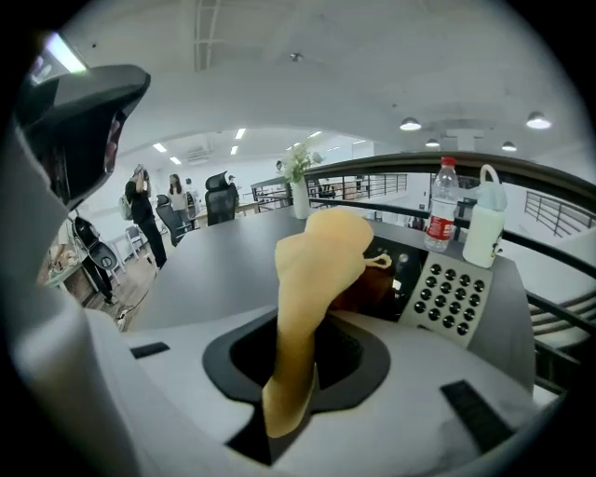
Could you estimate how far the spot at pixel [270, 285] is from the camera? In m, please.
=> roughly 0.27 m
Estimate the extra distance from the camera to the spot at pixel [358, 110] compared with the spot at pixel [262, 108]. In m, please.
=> roughly 0.81 m
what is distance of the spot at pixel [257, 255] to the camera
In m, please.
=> roughly 0.39 m
